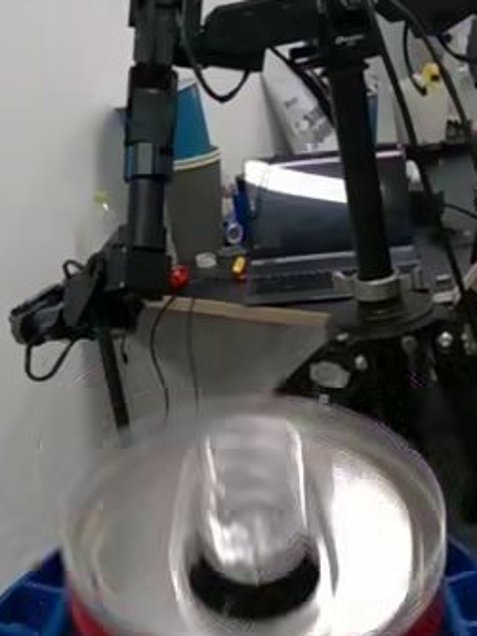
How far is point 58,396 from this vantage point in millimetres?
1689

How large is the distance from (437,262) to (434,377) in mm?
935

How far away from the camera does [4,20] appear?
1.48m

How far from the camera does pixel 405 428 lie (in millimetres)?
696

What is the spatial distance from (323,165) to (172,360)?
64.9 cm

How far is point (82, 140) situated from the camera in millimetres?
1685

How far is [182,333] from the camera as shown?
202.1cm

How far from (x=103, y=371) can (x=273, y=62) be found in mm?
1126

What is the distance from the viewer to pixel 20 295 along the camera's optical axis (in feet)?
5.17

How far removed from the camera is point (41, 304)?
74.4cm

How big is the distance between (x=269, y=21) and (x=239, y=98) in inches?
65.21

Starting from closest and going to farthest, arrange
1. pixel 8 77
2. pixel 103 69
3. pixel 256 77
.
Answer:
pixel 8 77, pixel 103 69, pixel 256 77

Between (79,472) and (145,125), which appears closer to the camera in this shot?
(145,125)

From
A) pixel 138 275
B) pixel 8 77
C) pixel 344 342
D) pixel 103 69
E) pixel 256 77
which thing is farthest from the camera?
pixel 256 77

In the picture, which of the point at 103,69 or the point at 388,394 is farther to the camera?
the point at 103,69

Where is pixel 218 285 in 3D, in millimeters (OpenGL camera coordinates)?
(-42, 69, -1604)

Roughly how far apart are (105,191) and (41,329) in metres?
1.09

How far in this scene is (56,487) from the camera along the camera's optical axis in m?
1.71

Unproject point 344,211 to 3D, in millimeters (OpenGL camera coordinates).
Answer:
(234, 235, -1657)

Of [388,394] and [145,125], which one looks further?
[388,394]

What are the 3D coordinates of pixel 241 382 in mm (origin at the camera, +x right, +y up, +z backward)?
(9, -199, -2290)

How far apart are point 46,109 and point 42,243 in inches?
11.04

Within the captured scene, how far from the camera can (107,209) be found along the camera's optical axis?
1.77 m
